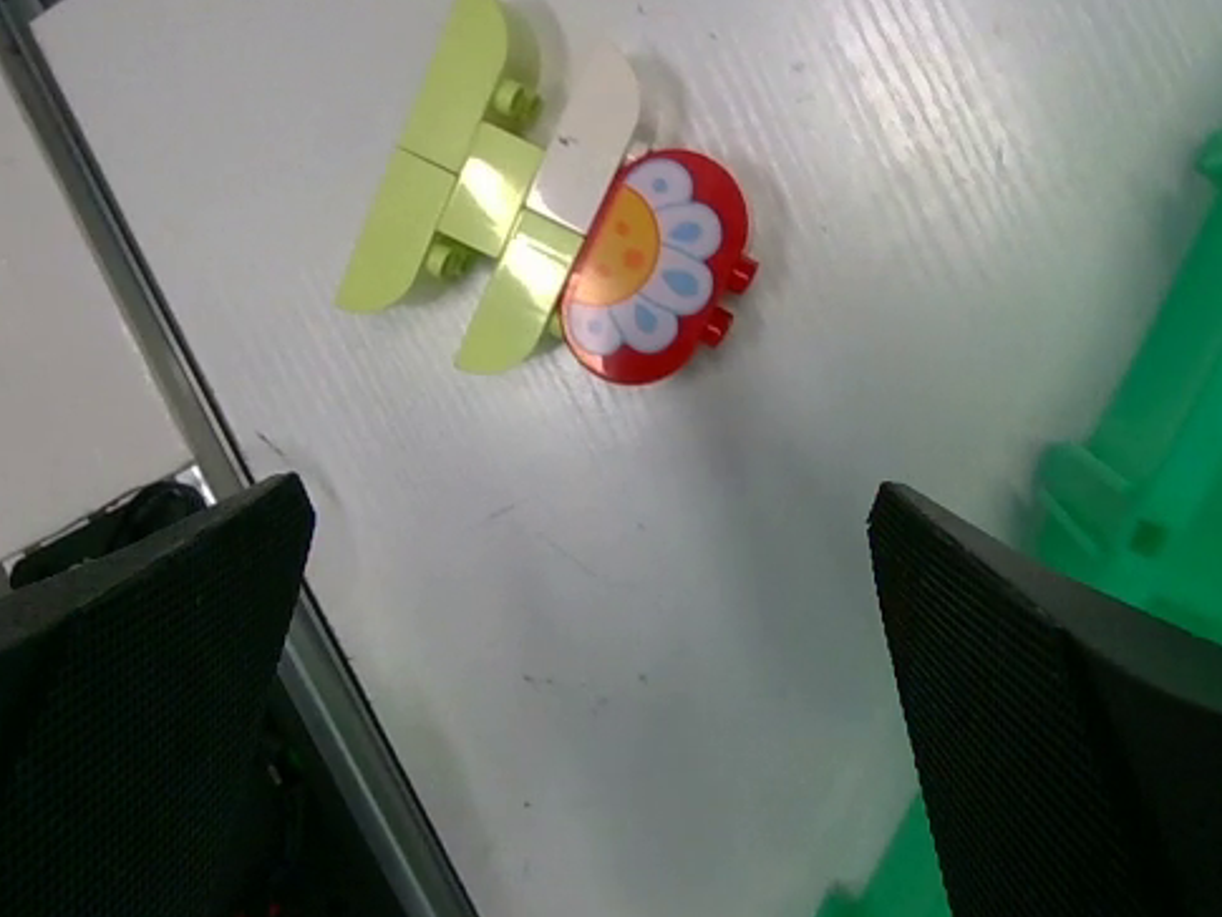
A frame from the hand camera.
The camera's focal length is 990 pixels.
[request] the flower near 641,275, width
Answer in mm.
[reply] I'd estimate 34 mm.
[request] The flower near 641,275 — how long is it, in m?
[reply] About 0.050 m.
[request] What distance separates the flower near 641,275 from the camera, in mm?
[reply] It's 256 mm away.
